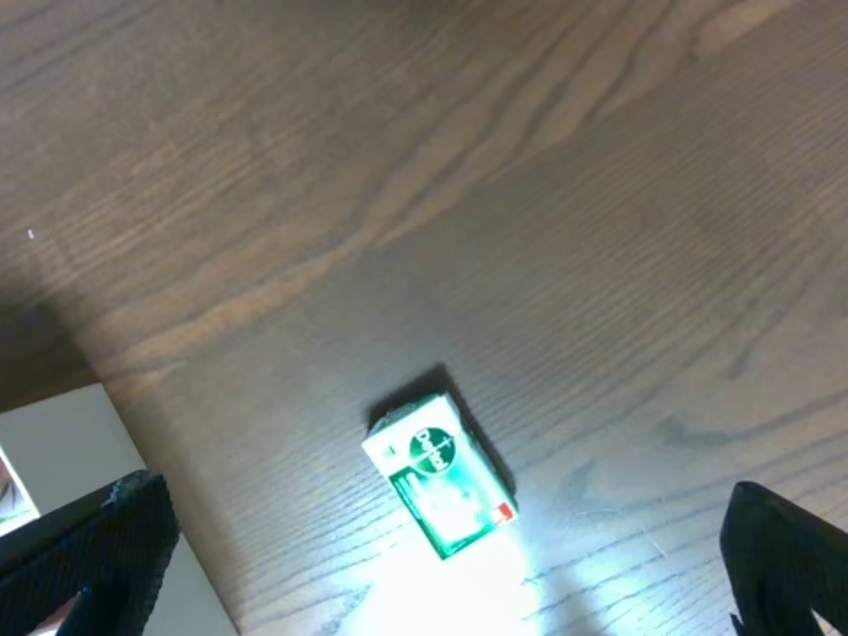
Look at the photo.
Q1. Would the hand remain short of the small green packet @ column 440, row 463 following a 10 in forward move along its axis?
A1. No.

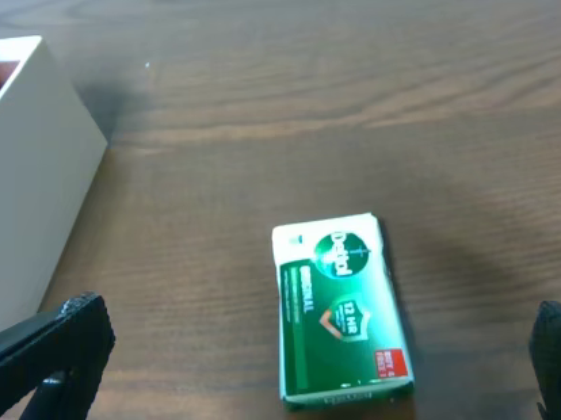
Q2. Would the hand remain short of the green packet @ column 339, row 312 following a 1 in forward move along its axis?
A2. Yes.

